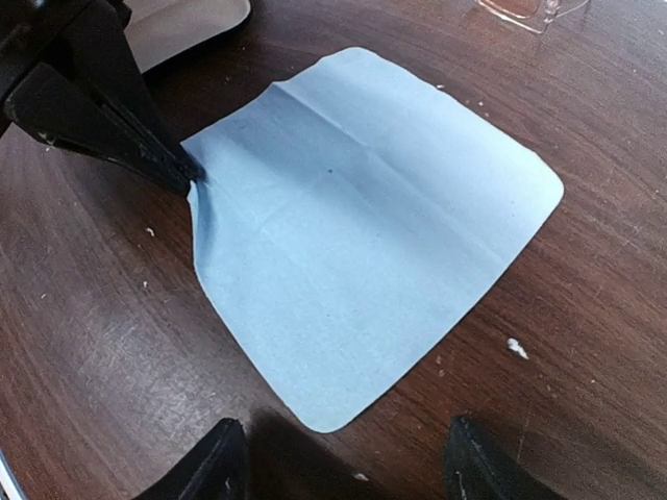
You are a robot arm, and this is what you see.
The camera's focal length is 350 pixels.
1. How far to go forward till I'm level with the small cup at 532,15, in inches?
6.1 inches.
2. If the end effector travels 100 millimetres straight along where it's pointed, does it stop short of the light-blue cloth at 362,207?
No.
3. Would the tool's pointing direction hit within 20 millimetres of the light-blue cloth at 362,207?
No.
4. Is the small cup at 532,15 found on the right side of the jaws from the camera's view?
Yes.
